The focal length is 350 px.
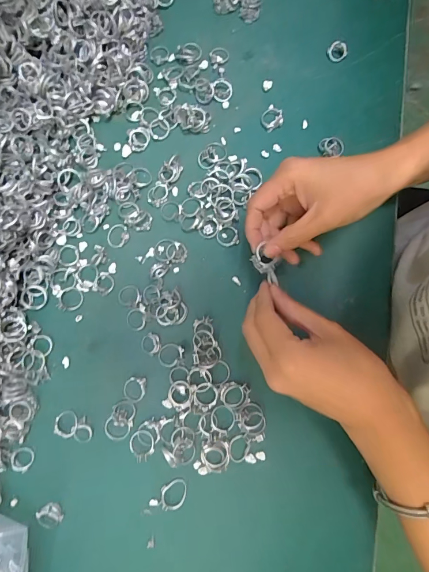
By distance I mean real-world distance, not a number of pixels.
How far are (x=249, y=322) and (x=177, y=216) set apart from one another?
141 mm

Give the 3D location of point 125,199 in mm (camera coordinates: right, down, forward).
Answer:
(-87, -85, 345)

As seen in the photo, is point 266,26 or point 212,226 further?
point 266,26

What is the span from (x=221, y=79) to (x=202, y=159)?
94 mm

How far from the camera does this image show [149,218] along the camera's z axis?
342mm

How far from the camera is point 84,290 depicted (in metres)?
0.328

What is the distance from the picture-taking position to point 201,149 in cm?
36.0

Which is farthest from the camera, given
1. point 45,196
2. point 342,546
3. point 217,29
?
point 217,29

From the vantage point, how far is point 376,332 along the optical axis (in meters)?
0.321

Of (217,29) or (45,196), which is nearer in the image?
(45,196)

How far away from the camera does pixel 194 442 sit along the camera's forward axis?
0.983 ft

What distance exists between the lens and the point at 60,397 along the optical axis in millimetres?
311

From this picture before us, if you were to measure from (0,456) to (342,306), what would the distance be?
0.325 meters

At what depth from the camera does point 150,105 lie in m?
0.366

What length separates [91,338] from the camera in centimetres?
32.1

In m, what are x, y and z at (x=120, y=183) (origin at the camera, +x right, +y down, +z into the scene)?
(-0.092, -0.100, 0.344)

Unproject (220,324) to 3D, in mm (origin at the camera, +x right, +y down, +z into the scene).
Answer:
(6, 36, 324)

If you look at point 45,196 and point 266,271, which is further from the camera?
point 45,196

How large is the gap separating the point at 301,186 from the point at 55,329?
247 millimetres

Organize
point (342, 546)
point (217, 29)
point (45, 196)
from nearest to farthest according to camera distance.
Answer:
point (342, 546)
point (45, 196)
point (217, 29)

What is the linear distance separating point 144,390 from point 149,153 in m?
0.232

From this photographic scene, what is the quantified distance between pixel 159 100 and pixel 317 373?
0.316 m

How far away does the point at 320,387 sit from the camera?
222mm
